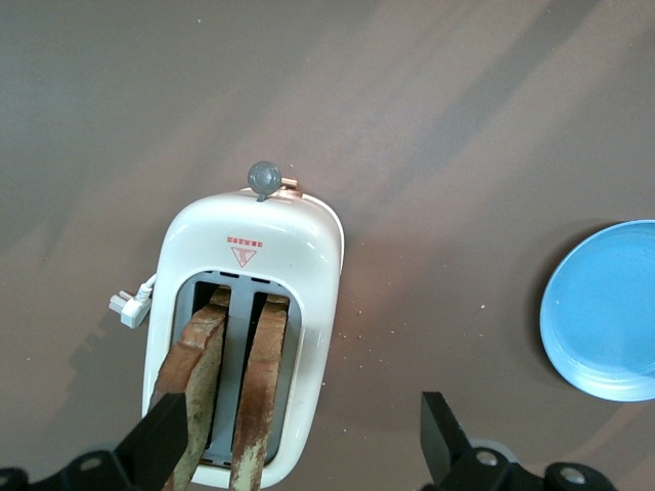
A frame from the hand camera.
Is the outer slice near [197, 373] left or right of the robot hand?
For the outer slice near [197, 373], it's left.
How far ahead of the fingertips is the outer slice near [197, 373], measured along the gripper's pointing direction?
About 6.8 cm.
